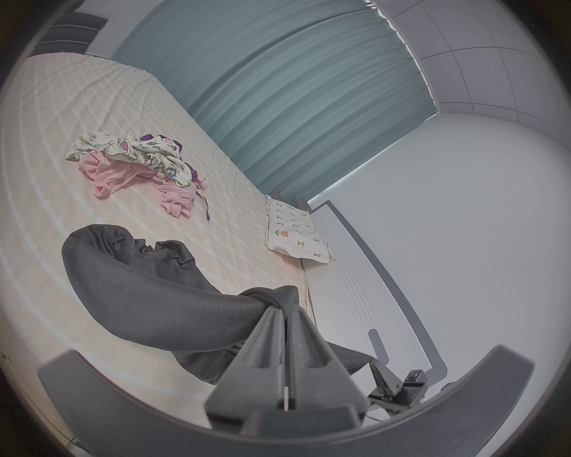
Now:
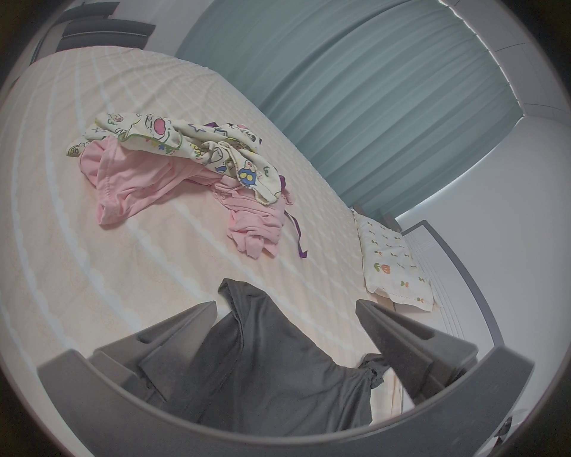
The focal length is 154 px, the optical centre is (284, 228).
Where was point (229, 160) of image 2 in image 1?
[161, 163]
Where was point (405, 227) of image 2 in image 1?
[313, 207]
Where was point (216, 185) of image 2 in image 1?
[153, 177]
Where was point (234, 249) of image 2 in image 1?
[165, 212]
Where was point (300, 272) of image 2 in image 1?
[207, 228]
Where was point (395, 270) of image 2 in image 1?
[293, 235]
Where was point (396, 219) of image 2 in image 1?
[308, 202]
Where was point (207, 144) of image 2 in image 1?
[149, 155]
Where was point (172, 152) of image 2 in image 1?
[133, 160]
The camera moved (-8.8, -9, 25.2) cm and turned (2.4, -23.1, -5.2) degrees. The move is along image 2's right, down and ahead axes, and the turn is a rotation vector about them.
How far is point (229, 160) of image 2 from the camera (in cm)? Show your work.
Same point in image 1: (161, 163)
Lens distortion: too large to triangulate
Depth by eye ≈ 24.1 cm
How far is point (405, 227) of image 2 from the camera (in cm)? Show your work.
Same point in image 1: (313, 207)
Lens distortion: too large to triangulate
Depth by eye ≈ 108.6 cm
